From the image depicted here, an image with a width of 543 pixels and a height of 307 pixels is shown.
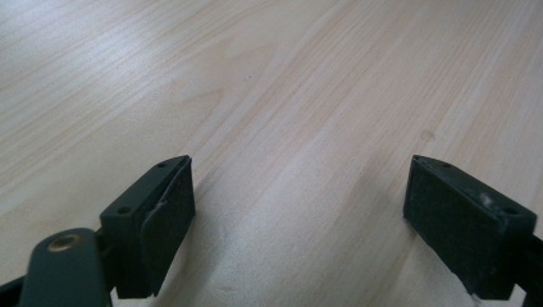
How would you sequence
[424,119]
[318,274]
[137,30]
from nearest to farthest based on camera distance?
1. [318,274]
2. [424,119]
3. [137,30]

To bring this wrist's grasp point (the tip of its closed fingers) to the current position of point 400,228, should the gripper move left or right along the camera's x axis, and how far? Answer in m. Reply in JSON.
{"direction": "right", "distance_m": 0.037}

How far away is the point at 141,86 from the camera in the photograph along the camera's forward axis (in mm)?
135

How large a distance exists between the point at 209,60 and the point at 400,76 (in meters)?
0.10

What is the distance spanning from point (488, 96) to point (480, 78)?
11mm

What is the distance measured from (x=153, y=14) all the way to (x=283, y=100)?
0.326 ft

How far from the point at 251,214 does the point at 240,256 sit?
1.5cm

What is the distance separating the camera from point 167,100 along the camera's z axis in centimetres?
13.1

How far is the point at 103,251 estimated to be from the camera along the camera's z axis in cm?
6.0

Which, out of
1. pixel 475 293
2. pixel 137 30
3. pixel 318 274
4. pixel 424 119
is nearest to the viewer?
pixel 475 293

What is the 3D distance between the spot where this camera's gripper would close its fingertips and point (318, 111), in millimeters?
32

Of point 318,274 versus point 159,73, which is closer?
point 318,274

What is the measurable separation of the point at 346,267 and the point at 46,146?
13.2 centimetres

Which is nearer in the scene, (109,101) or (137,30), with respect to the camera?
(109,101)

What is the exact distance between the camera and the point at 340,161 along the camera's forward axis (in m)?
0.11

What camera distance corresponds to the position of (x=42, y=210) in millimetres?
106

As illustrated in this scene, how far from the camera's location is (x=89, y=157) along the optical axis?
0.12 m

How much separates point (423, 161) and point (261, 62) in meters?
0.09

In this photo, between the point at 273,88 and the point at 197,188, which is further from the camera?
the point at 273,88

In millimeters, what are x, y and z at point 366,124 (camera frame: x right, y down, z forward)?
(42, -13, 123)

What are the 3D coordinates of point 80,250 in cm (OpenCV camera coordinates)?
(-3.9, 1.9, 5.5)

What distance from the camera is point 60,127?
12.4 centimetres

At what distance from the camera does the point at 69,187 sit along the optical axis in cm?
11.0

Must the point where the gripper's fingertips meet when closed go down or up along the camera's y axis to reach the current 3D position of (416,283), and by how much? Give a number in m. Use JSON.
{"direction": "down", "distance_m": 0.036}

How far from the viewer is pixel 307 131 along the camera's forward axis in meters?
0.12

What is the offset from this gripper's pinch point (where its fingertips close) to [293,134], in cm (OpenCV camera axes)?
(0.0, -1.6, 0.7)

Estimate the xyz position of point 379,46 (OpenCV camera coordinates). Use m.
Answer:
(0.057, -0.057, 0.147)
